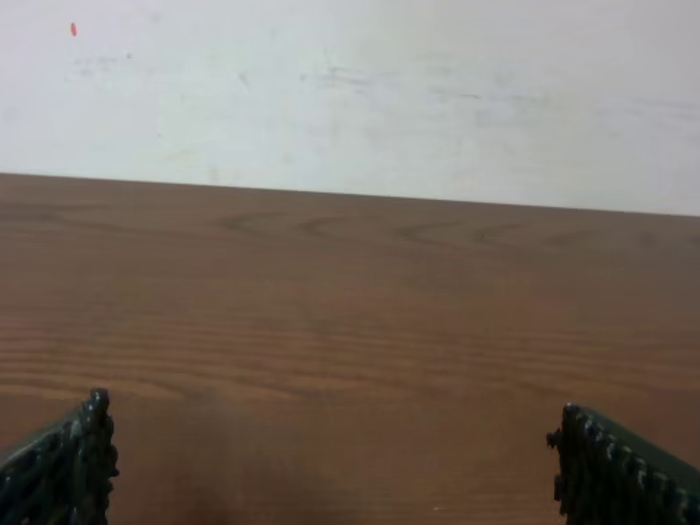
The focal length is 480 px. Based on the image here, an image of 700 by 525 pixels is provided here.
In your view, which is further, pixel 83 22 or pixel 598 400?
pixel 83 22

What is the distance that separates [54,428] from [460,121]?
0.60 metres

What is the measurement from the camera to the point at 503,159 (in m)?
0.64

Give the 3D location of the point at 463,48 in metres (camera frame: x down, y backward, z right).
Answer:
(-0.253, -0.560, 0.134)

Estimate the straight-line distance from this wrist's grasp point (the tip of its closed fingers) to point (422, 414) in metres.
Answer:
0.24

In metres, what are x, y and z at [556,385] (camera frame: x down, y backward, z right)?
(0.094, -0.361, 0.158)

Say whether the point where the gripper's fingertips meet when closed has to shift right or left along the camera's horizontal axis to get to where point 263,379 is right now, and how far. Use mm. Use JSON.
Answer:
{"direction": "left", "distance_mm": 59}

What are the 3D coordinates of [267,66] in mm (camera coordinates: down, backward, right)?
(-224, -538, -94)

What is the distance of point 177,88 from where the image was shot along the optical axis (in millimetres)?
537

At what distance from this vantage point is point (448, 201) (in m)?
0.65

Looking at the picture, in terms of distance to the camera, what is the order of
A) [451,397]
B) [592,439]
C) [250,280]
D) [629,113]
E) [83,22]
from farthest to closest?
[629,113]
[83,22]
[250,280]
[451,397]
[592,439]

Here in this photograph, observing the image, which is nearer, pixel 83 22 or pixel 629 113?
pixel 83 22

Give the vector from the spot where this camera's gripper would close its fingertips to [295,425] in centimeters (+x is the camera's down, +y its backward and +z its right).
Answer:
(6.9, -20.5, -3.3)

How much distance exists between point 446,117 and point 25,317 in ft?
1.63

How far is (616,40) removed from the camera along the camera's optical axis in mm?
580

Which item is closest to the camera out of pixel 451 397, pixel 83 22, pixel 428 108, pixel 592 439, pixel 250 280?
pixel 592 439

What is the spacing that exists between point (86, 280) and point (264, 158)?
268 mm

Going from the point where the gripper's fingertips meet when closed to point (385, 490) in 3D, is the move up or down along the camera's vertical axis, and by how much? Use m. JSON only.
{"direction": "down", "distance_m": 0.096}

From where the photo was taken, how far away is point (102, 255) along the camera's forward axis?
1.430 ft

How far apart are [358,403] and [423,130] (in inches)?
15.57

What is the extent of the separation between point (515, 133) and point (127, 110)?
0.48m

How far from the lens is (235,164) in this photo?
590mm

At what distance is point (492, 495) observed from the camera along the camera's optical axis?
275 millimetres

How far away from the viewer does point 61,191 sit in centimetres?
53.4

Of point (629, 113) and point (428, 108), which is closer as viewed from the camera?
point (428, 108)

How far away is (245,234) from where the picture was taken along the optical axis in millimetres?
502

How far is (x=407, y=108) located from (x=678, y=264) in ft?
1.25
